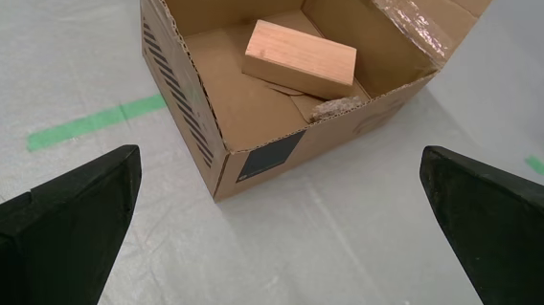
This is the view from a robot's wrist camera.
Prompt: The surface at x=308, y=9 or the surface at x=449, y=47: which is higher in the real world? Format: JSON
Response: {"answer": "surface at x=449, y=47"}

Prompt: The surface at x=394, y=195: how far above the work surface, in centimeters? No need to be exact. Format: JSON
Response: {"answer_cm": 0}

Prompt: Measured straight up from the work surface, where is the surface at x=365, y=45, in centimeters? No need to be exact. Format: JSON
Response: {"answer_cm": 5}

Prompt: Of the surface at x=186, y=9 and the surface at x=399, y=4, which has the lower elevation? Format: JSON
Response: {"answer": "surface at x=186, y=9"}

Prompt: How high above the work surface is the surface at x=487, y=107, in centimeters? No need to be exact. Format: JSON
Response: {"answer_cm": 0}

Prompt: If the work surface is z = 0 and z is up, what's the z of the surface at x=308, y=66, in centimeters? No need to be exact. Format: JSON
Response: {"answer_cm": 4}

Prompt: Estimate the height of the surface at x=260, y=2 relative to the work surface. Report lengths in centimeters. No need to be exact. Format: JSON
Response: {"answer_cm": 4}

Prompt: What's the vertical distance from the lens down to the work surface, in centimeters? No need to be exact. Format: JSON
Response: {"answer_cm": 35}

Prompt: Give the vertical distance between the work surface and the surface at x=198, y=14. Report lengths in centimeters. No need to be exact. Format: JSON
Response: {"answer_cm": 4}

